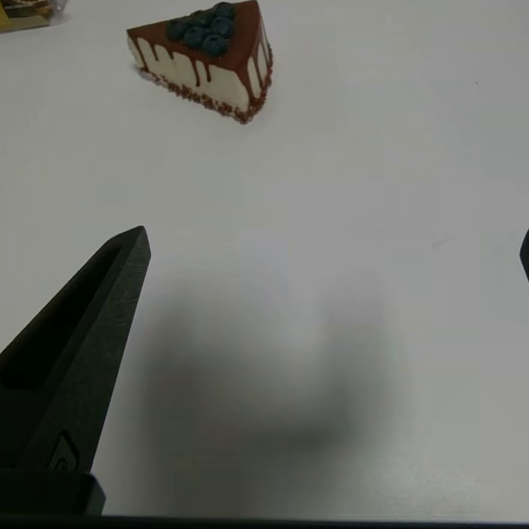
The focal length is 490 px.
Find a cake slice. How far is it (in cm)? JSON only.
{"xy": [206, 58], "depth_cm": 30.1}
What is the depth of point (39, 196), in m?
0.316
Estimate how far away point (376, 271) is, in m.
0.280
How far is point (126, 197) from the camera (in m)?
0.312
